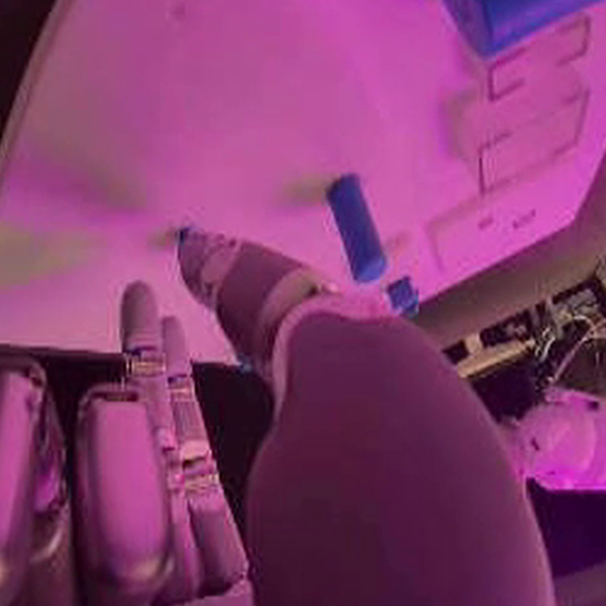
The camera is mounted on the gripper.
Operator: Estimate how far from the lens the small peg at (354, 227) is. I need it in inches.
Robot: 5.7
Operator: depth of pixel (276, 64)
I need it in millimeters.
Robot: 107
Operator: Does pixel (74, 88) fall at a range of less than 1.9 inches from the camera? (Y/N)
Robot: N.
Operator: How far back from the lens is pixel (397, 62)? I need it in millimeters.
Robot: 121
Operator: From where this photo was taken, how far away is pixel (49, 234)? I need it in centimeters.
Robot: 11.7
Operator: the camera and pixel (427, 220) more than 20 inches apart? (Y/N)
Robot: N.
